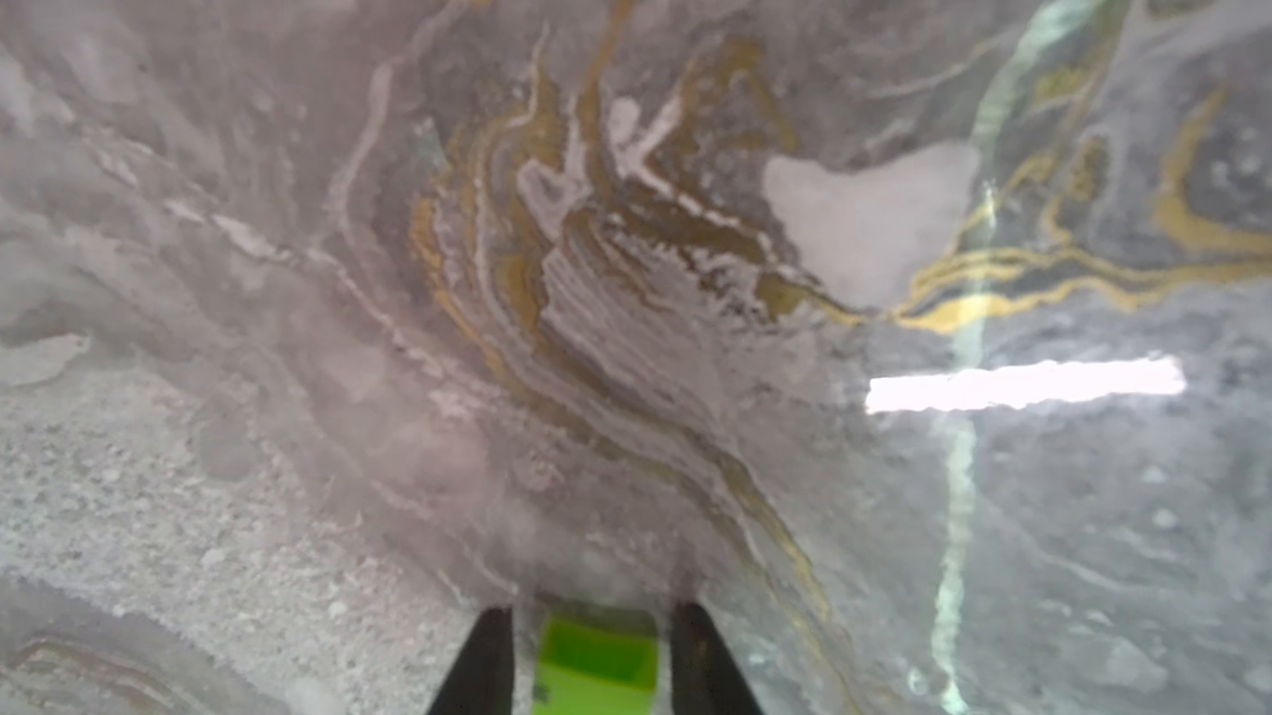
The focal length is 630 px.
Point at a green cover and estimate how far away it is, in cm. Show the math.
Position in the image: (596, 684)
Endpoints: (536, 672), (654, 696)
Size in pixels = sqrt((654 - 536)^2 + (696 - 672)^2) = 120 px
Actual size ≈ 1.8 cm
Distance from the camera = focal length * actual size / size in pixels = 630 * 1.8 / 120 = 9.4 cm
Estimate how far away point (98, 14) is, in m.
0.07
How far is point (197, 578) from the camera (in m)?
0.11
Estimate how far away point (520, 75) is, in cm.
6.6
